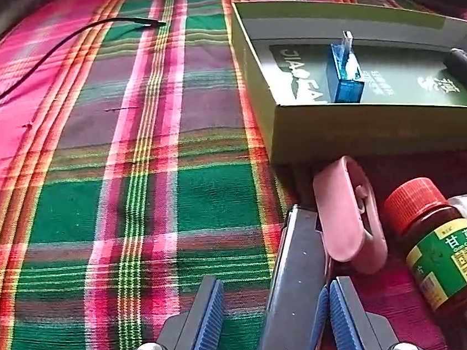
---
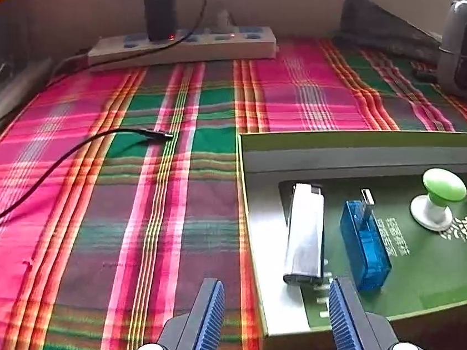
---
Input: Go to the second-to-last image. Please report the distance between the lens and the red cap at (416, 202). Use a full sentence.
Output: Along the camera's viewing axis, the red cap at (416, 202) is 13.3cm out.
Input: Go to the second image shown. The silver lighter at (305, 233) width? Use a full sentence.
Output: In reality, the silver lighter at (305, 233) is 2.1cm wide.
